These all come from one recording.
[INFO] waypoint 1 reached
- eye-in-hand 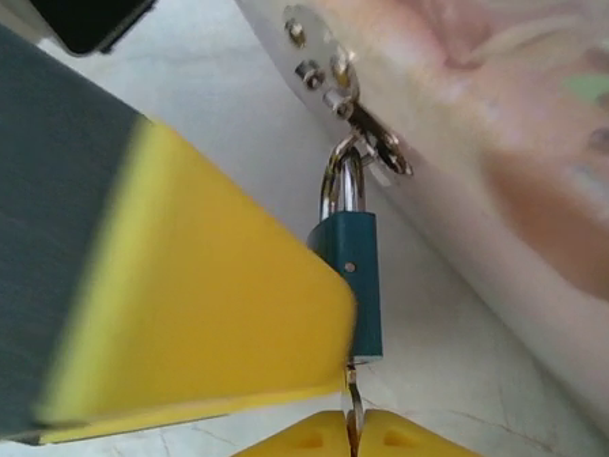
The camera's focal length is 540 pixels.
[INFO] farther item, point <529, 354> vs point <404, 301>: point <404, 301>
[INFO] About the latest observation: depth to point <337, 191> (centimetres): 10.0
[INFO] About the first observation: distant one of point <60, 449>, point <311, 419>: point <60, 449>
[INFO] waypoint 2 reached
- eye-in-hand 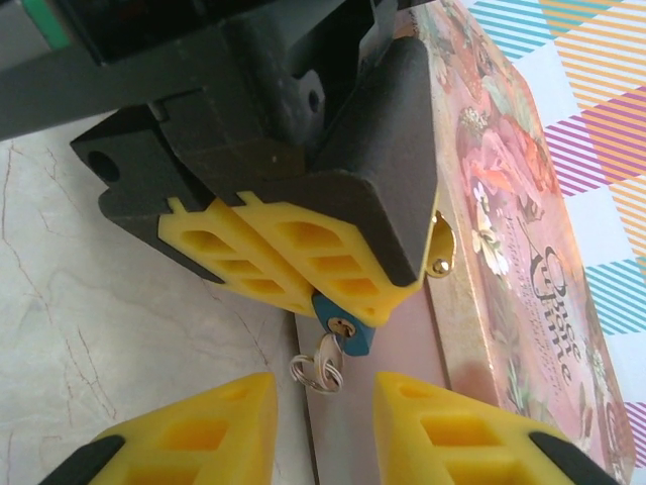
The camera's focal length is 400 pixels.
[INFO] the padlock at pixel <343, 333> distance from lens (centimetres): 10.6
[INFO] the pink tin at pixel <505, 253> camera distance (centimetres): 15.9
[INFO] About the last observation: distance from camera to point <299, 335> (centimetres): 17.8
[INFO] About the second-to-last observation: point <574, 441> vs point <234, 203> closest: point <234, 203>
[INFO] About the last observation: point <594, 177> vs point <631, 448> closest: point <631, 448>
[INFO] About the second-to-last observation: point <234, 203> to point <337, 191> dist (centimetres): 3.5
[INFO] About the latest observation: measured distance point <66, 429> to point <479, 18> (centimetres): 56.1
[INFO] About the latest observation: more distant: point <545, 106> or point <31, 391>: point <545, 106>
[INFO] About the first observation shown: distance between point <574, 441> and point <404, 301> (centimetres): 5.9
